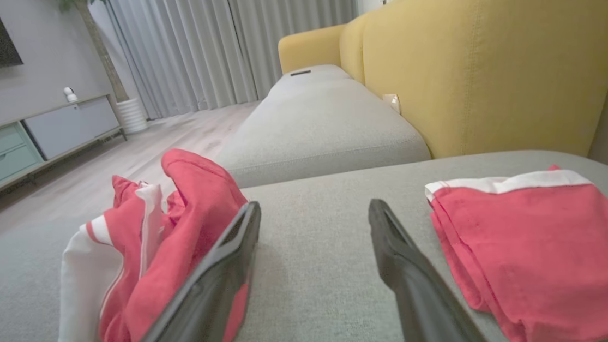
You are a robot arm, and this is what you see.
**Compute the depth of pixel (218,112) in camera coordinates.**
132 inches

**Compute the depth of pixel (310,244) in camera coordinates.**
11 inches

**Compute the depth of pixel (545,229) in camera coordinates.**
7 inches

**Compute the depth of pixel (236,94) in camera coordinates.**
146 inches

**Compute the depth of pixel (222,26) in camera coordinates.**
134 inches

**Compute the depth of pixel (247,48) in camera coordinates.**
138 inches

